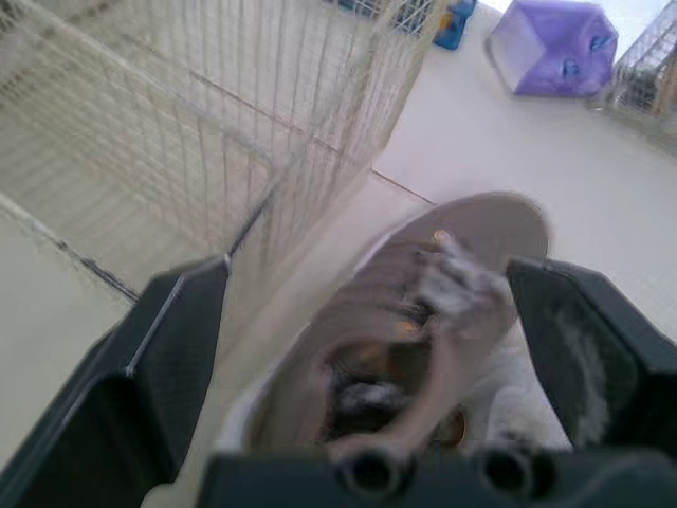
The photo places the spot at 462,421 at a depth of 23.0 centimetres.
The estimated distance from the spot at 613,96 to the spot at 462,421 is 41.0 centimetres.
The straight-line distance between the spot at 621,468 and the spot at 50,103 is 41.2 centimetres.
